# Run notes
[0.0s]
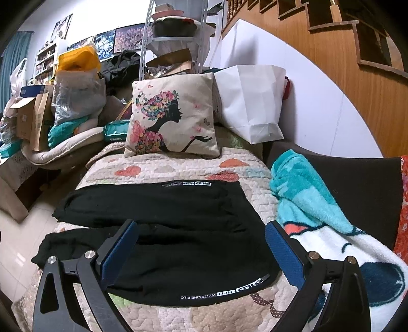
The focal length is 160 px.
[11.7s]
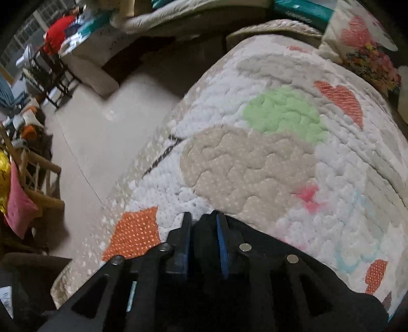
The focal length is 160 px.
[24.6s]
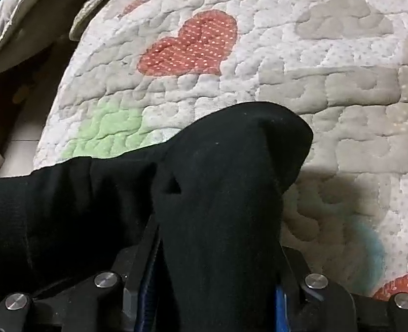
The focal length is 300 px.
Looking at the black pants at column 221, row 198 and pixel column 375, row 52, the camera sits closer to the black pants at column 221, row 198.
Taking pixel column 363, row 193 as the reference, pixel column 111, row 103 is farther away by 4.3 inches.
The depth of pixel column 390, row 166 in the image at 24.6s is 5.8 inches.
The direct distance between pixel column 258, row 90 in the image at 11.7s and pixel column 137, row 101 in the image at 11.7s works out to 29.1 inches.
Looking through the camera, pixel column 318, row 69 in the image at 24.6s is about 7.0 inches away.
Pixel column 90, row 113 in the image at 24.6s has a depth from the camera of 10.6 inches.
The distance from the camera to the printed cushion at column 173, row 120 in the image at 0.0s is 21.4 inches.
